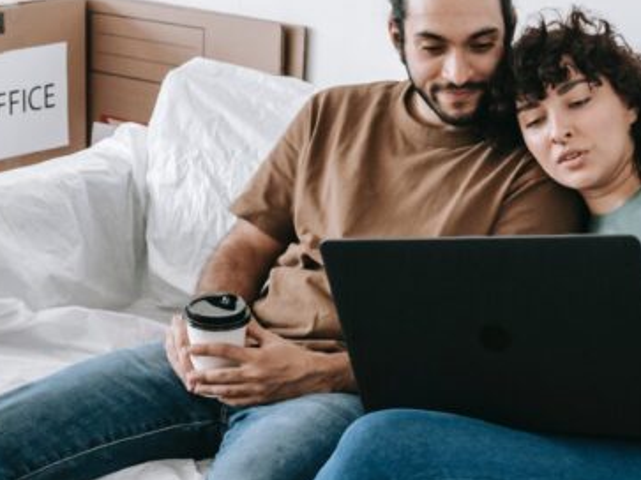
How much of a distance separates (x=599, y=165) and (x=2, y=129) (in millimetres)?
1329

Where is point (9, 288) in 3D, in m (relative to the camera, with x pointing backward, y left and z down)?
(-2.21, 0.42, 0.07)

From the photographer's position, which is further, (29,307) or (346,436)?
(29,307)

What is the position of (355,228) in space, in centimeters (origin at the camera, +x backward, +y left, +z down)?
(-193, -4, -1)

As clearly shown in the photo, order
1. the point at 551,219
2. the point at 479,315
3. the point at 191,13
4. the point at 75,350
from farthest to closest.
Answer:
the point at 191,13, the point at 75,350, the point at 551,219, the point at 479,315

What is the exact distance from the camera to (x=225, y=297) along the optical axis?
181 centimetres

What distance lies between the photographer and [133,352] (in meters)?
1.93

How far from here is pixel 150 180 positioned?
2366 millimetres

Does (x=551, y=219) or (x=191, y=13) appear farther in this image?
(x=191, y=13)

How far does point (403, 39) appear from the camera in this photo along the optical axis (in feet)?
6.37

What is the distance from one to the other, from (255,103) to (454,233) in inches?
22.4

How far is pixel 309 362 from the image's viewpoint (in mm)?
1802

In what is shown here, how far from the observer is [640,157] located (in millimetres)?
1795

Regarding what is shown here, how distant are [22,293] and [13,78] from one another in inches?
26.1

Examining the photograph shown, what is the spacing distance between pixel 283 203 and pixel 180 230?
29cm

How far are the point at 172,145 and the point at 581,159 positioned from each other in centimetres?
77

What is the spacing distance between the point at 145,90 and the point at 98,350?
0.78 m

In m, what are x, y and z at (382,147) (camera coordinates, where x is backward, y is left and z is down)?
(-1.98, -0.07, -0.11)

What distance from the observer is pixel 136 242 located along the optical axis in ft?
7.88

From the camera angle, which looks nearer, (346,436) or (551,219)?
(346,436)

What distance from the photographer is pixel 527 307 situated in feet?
4.78

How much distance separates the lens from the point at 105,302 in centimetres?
234

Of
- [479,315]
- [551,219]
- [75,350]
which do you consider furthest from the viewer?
[75,350]
